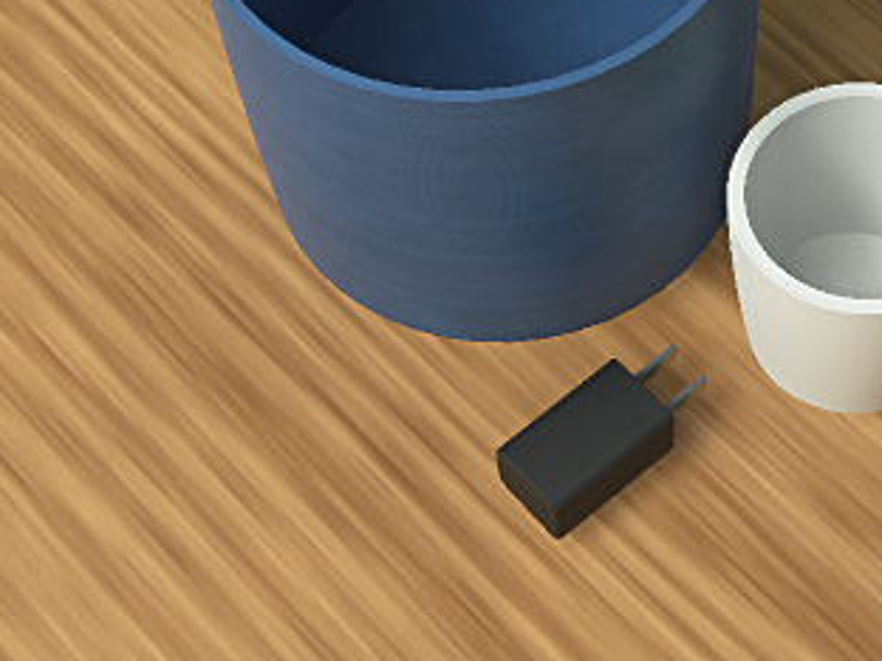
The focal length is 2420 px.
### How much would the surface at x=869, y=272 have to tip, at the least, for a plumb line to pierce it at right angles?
0 degrees

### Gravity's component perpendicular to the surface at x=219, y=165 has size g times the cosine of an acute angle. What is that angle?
0 degrees

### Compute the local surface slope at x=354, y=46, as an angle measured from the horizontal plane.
0 degrees

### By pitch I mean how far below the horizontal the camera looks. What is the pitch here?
61 degrees

